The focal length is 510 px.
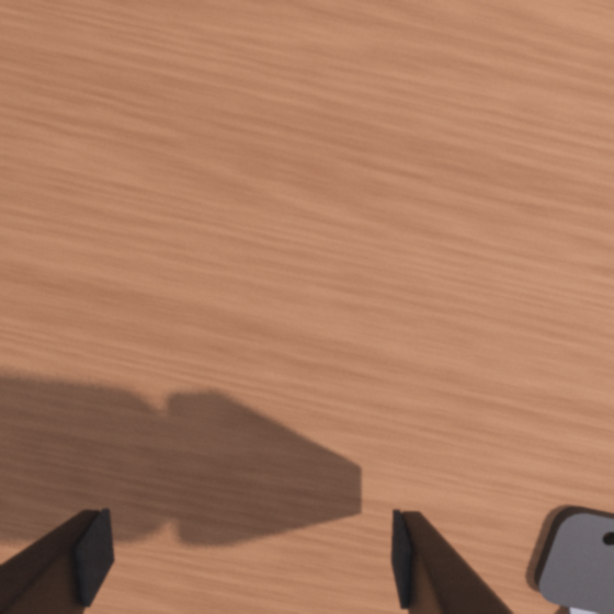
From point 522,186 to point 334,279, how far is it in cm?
4.7

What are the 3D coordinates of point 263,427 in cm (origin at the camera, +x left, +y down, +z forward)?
(1.1, 3.0, 12.9)

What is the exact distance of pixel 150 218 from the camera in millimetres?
119

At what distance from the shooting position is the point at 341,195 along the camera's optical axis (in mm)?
117

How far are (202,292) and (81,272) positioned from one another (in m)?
0.029

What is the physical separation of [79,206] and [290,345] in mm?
59

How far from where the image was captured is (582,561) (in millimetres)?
131

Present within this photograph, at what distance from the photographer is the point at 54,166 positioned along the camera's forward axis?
11.7cm

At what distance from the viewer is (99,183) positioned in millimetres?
117

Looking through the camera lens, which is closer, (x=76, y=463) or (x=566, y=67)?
(x=566, y=67)

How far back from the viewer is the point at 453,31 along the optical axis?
0.360ft

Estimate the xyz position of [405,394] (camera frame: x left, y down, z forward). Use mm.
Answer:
(-24, 21, 126)

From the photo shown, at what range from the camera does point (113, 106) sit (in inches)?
4.49

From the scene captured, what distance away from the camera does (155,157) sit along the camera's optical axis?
0.116 metres
